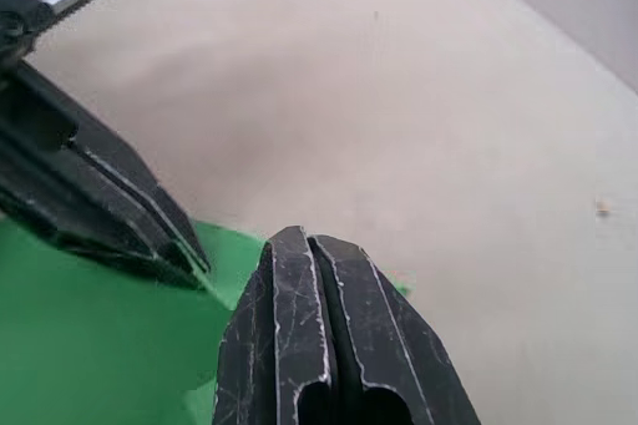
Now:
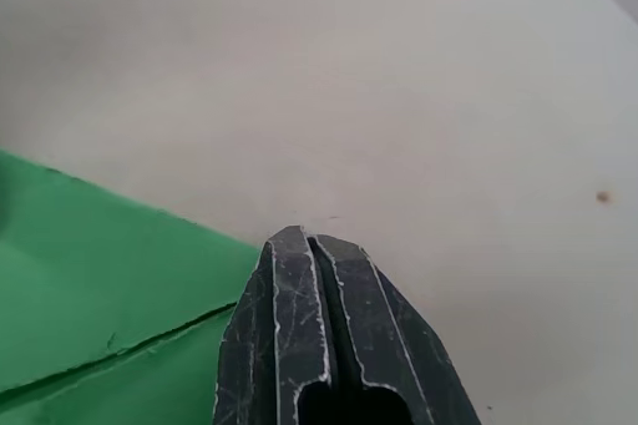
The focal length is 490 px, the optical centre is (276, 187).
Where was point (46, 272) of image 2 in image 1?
hidden
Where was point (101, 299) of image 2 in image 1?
hidden
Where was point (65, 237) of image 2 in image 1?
hidden
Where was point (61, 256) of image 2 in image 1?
hidden
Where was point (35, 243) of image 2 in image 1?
hidden
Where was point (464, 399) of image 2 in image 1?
on the gripper
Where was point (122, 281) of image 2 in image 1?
hidden
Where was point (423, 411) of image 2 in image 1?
on the gripper
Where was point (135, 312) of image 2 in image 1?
hidden
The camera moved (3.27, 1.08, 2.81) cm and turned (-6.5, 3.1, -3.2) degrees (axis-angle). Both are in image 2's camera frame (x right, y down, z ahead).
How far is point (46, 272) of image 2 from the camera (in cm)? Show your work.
Same point in image 1: hidden, so can't triangulate
Depth ~ 9.6 cm
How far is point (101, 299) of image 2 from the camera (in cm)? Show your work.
Same point in image 1: hidden, so can't triangulate
Depth ~ 9.4 cm
